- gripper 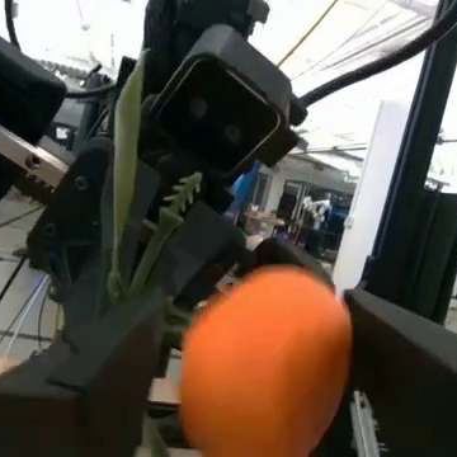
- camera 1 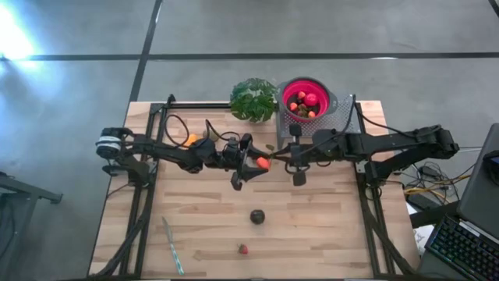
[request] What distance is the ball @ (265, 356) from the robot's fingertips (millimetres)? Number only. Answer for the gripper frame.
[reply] 28
